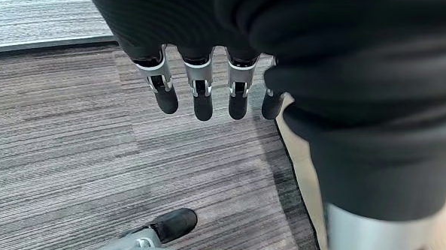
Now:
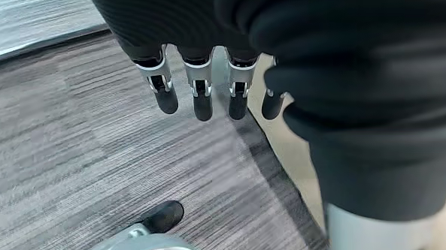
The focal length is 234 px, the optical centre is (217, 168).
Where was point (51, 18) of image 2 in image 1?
hidden
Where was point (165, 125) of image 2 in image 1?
[198, 134]
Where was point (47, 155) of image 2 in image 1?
[85, 138]
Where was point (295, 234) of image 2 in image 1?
out of view
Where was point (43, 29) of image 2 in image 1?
hidden
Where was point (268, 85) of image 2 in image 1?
on the gripper
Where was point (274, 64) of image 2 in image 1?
on the gripper
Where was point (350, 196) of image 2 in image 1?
on the gripper
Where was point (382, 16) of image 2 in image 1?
on the gripper
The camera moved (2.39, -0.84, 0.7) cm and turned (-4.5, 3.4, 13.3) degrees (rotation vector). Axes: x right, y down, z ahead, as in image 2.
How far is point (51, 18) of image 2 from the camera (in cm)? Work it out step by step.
Match in image 1: hidden, so can't triangulate
Estimated depth: about 61.4 cm
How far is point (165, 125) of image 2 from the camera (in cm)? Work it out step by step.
Match in image 1: (198, 134)
Lens distortion: small
Without the rotation = (198, 134) rotated by (4.5, -3.4, -13.3) degrees = (174, 122)
Parallax in x = 174 - 165 = 9 px, too small to triangulate
Estimated depth: about 63.2 cm
